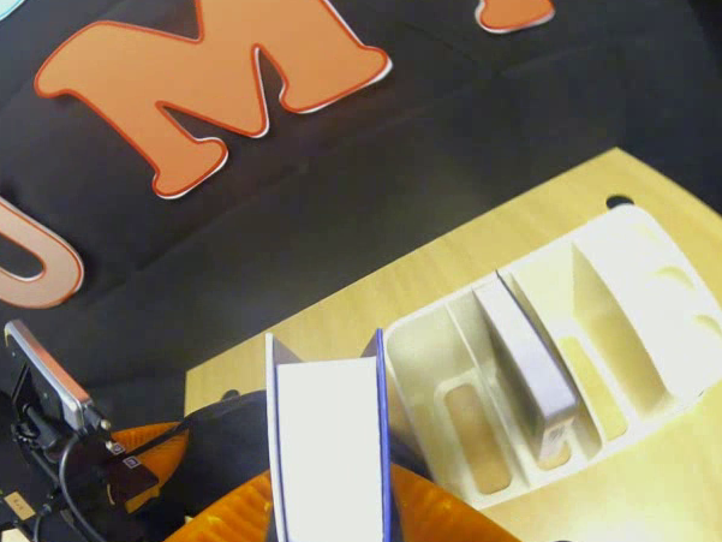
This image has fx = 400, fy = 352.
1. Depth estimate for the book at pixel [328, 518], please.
0.090 meters
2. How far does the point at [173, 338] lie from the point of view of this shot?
0.659 meters
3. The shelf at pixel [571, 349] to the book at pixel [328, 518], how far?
0.488 meters
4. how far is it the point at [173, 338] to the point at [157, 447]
0.425 meters
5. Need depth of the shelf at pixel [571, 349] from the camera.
0.471 meters
